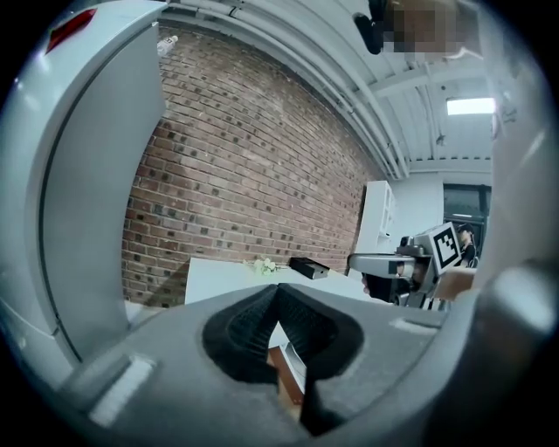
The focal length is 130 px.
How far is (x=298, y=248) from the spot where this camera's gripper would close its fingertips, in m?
1.03

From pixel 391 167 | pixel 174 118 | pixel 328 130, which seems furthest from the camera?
pixel 391 167

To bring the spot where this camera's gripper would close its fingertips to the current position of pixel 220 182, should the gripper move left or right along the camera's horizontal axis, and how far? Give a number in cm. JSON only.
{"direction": "left", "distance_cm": 34.8}

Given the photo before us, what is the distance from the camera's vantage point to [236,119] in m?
0.71

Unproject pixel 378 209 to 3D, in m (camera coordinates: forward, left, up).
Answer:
(1.509, -1.337, 0.142)

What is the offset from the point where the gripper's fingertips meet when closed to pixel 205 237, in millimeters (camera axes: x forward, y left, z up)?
(608, 434, -49)

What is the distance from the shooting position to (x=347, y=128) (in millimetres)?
1403

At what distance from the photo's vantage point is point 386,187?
148.6cm

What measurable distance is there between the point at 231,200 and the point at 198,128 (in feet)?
1.58

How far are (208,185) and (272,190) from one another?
428mm

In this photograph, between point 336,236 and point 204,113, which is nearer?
point 204,113

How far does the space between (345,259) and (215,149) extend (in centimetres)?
182.5

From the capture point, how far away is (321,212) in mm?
1229

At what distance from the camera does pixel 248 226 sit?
85.4cm

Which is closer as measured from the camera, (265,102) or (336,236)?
(265,102)

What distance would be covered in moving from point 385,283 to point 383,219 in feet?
5.81

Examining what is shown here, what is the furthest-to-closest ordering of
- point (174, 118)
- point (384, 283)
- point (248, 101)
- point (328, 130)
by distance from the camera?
point (328, 130) > point (248, 101) > point (174, 118) > point (384, 283)

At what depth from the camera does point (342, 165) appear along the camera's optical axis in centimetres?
136.5

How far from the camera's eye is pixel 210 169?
2.254ft

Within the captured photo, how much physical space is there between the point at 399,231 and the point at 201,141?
10.655 ft

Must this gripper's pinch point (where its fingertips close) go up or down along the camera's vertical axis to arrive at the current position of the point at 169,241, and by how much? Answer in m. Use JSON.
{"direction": "down", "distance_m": 0.062}

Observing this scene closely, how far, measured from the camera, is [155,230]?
22.21 inches

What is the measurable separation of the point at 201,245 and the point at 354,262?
0.78 m

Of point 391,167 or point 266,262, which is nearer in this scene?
point 266,262

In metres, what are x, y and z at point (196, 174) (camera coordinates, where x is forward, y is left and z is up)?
(0.652, 0.455, 0.261)

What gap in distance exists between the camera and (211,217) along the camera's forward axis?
0.73 metres

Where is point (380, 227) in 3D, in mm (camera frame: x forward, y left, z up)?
(1455, -1317, -88)
